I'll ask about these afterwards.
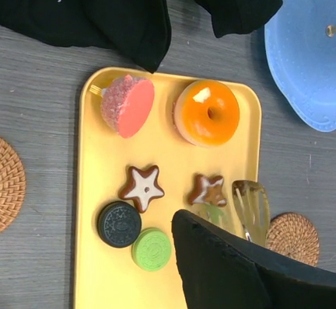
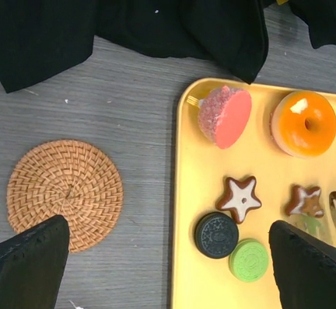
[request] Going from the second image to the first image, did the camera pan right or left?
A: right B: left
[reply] A
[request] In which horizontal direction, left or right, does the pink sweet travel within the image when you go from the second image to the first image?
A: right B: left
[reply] B
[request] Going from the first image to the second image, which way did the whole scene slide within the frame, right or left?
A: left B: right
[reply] B
